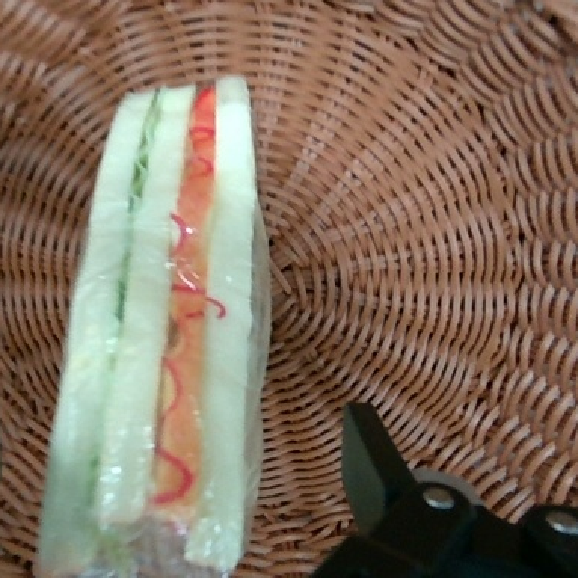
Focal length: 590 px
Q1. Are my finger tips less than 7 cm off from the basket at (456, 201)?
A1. no

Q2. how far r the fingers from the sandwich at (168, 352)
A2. ~0.023 m

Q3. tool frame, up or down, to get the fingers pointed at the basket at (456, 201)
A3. up

